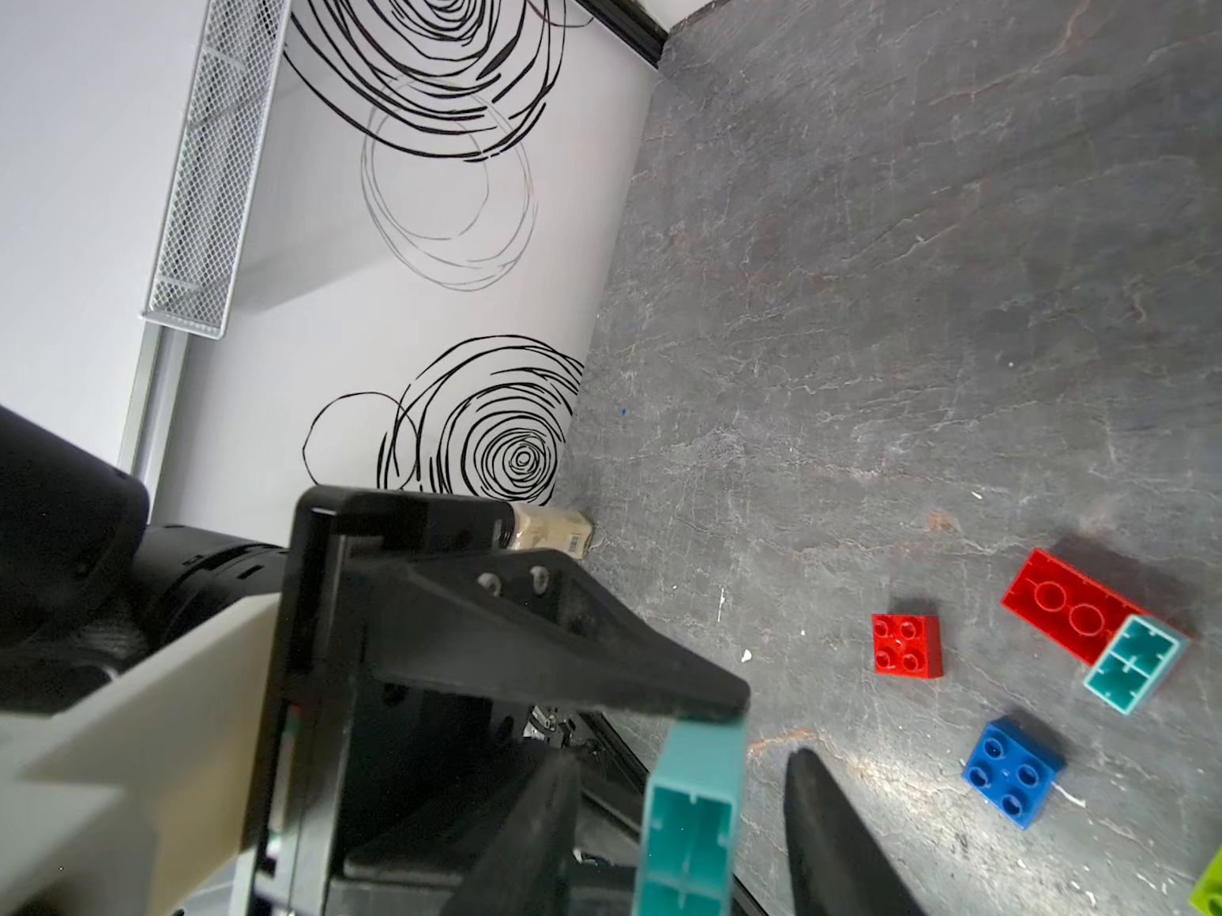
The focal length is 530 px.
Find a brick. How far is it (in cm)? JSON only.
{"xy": [693, 820], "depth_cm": 8.4}
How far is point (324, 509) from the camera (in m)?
0.11
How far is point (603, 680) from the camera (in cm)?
10.5
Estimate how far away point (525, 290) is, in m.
0.68
